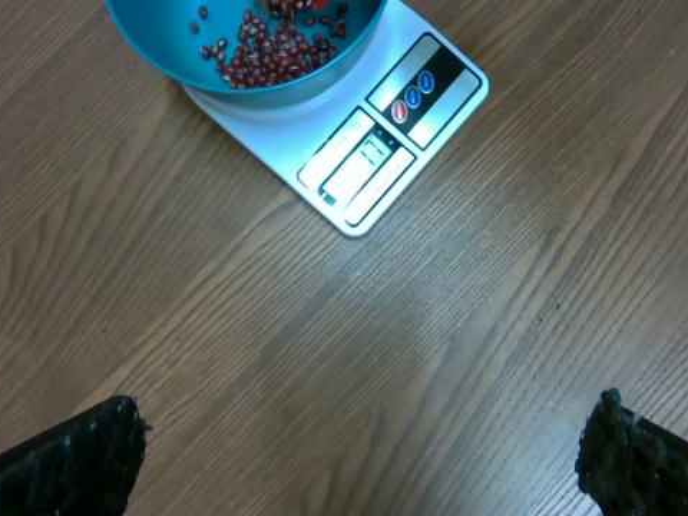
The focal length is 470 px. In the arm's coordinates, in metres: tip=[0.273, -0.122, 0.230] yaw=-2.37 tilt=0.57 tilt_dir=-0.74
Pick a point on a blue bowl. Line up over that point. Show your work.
Blue bowl: at (154, 20)
Going straight down, the gripper lands at: (381, 345)
Offset right in the image ≈ -0.139 m
Offset up in the image ≈ 0.200 m
Image right, in the arm's axes = (cos(yaw), sin(yaw)) = (cos(-2.37), sin(-2.37)) = (-0.717, -0.697)
Image up, in the arm's axes = (-sin(yaw), cos(yaw)) = (0.697, -0.717)
Move = offset right · image right + offset up · image up = -0.139 · (-0.717, -0.697) + 0.200 · (0.697, -0.717) = (0.239, -0.047) m
New position = tip + move = (0.273, -0.122) + (0.239, -0.047) = (0.512, -0.169) m
Length of the move = √(0.239² + (-0.047)²) = 0.244 m
Already lined up (within 0.02 m)? 0.244 ≥ 0.02, so no
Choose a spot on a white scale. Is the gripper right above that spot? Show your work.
White scale: at (347, 144)
Going straight down, the gripper lands at: (381, 345)
Offset right in the image ≈ -0.023 m
Offset up in the image ≈ 0.140 m
Image right, in the arm's axes = (cos(yaw), sin(yaw)) = (cos(-2.37), sin(-2.37)) = (-0.717, -0.697)
Image up, in the arm's axes = (-sin(yaw), cos(yaw)) = (0.697, -0.717)
Move = offset right · image right + offset up · image up = -0.023 · (-0.717, -0.697) + 0.140 · (0.697, -0.717) = (0.114, -0.084) m
New position = tip + move = (0.273, -0.122) + (0.114, -0.084) = (0.387, -0.206) m
Length of the move = √(0.114² + (-0.084)²) = 0.142 m
Lined up (within 0.02 m)? 0.142 ≥ 0.02, so no
